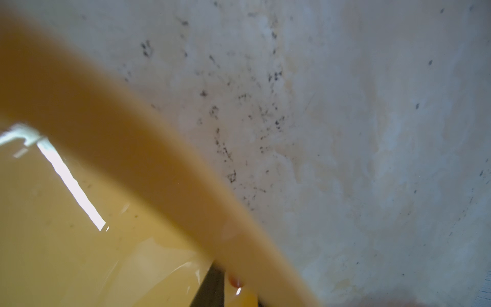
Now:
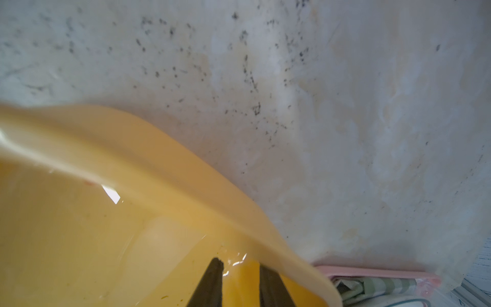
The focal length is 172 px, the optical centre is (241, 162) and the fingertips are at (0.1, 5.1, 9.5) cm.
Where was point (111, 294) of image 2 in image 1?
out of view
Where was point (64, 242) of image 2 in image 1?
out of view
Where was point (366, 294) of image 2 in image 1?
out of view
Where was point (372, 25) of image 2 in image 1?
[349, 91]
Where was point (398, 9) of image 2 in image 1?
[374, 75]
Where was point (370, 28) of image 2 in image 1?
[348, 94]
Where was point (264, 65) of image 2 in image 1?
[237, 136]
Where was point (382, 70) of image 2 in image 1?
[363, 129]
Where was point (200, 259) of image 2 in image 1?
out of view
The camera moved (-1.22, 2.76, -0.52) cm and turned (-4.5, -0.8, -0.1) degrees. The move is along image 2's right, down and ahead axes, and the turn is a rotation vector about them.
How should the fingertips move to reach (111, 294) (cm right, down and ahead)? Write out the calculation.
In image 1: out of view, so can't triangulate
Depth ≈ 11.8 cm
Right of the camera ≈ -9.0 cm
Down from the camera ≈ 8.4 cm
Offset = (right, down, depth) − fingertips = (-9.0, 8.4, 11.8) − (0.1, 5.1, 9.5) = (-9.1, 3.3, 2.3) cm
Between the fingers? no
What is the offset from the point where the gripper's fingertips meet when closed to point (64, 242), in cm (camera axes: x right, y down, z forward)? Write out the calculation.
In image 1: out of view, so can't triangulate
Depth ≈ 9.3 cm
Right of the camera ≈ -9.6 cm
Down from the camera ≈ 4.1 cm
Offset = (right, down, depth) − fingertips = (-9.6, 4.1, 9.3) − (0.1, 5.1, 9.5) = (-9.7, -1.0, -0.2) cm
Between the fingers? no
